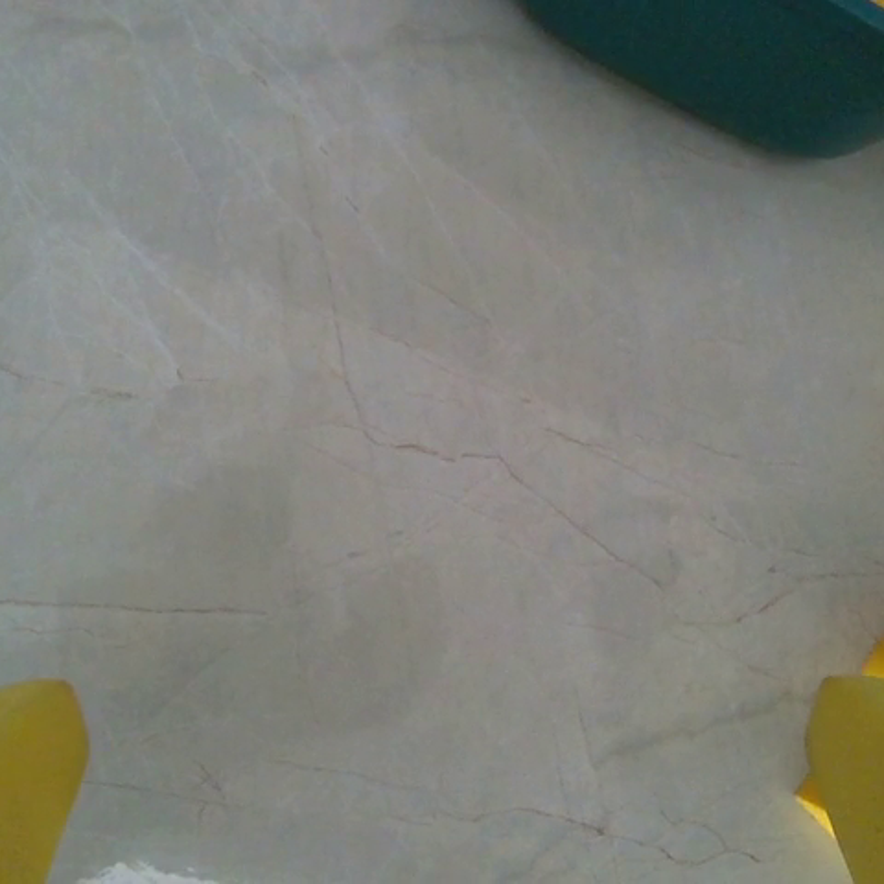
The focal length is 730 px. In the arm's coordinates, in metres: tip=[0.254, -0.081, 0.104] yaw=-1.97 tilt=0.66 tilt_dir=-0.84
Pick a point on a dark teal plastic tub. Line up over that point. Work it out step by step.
Dark teal plastic tub: at (781, 63)
Going straight down, the gripper lands at: (328, 634)
Error right in the image ≈ 0.102 m
Error up in the image ≈ 0.139 m
Image right, in the arm's axes = (cos(yaw), sin(yaw)) = (cos(-1.97), sin(-1.97)) = (-0.389, -0.921)
Image up, in the arm's axes = (-sin(yaw), cos(yaw)) = (0.921, -0.389)
Move = error right × image right + error up × image up = 0.102 × (-0.389, -0.921) + 0.139 × (0.921, -0.389) = (0.088, -0.148) m
New position = tip + move = (0.254, -0.081) + (0.088, -0.148) = (0.342, -0.229) m
Length of the move = √(0.088² + (-0.148)²) = 0.172 m
Lined up to begin with (within 0.02 m)? 0.172 ≥ 0.02, so no
